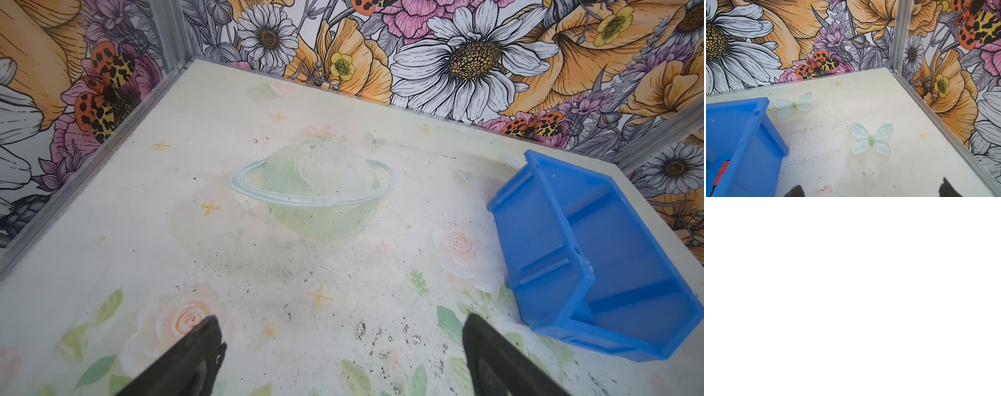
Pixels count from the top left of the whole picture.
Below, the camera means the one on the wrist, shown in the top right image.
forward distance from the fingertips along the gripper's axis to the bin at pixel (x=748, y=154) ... 0.077 meters.
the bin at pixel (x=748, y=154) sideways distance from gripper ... Left 0.158 meters.
